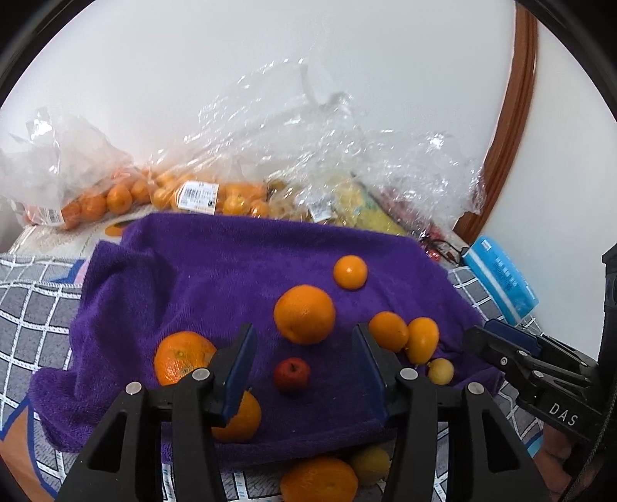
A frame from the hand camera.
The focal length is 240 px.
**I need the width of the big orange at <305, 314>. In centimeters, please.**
About 4 centimeters, judging by the image.

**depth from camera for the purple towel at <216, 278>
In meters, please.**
It's roughly 0.20 meters from the lens.

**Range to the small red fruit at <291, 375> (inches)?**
Looks like 5 inches.

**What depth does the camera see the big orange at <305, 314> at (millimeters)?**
About 155 millimeters from the camera.

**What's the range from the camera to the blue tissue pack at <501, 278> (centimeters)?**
28 centimeters from the camera.

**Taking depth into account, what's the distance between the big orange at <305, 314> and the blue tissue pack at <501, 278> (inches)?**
Around 13 inches.

